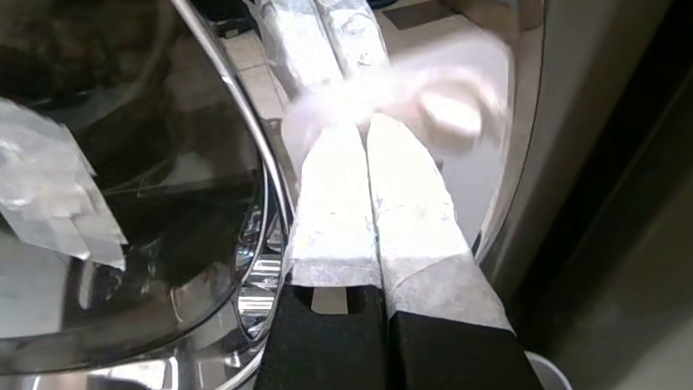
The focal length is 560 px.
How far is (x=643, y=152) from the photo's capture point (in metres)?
0.254

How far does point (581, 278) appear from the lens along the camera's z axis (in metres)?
0.339

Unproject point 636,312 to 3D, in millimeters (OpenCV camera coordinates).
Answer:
(166, 67, 336)

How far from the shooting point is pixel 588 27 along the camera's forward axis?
18.5 centimetres

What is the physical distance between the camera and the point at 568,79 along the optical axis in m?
0.204

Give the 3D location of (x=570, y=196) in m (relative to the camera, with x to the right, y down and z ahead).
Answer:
(0.115, 0.000, 0.297)

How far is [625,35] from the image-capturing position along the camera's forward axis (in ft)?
0.658

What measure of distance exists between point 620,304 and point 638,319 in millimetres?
16

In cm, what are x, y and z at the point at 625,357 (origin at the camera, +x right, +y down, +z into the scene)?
(18.0, 10.5, 38.0)

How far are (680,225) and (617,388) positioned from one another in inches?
7.94

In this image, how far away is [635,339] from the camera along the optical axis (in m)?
0.358

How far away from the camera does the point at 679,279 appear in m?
0.298

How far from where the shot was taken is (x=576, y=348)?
0.396m

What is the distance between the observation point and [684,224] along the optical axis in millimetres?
265
